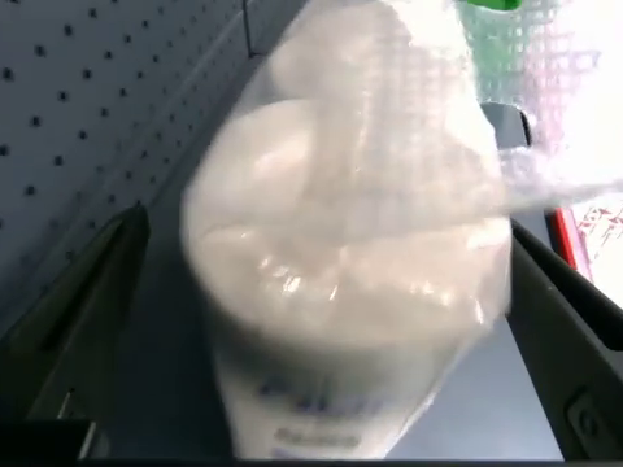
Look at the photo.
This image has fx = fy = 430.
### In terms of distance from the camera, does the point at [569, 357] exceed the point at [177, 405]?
no

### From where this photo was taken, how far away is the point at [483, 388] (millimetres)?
About 211 mm from the camera.

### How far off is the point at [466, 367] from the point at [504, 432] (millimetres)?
Around 33 mm, point to point.

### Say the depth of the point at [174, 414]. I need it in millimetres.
Approximately 210 mm.

